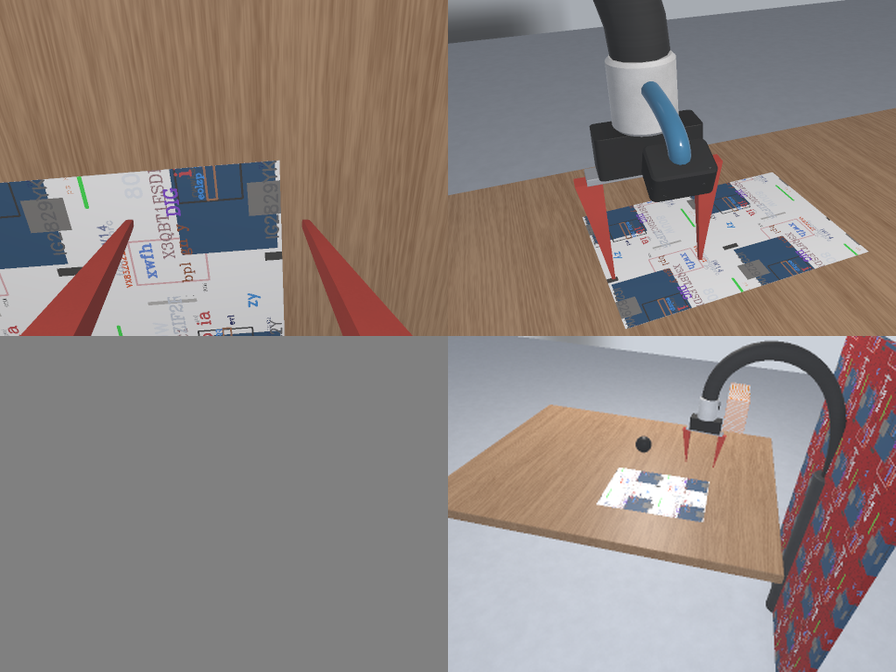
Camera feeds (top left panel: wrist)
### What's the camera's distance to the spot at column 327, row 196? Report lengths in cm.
22.6

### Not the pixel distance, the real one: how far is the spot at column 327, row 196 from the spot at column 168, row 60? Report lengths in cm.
13.4

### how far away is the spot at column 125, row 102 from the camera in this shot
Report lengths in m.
0.203

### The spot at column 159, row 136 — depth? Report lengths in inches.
8.3

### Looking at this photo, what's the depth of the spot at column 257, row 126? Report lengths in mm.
208

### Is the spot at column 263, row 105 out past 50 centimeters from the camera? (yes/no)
No

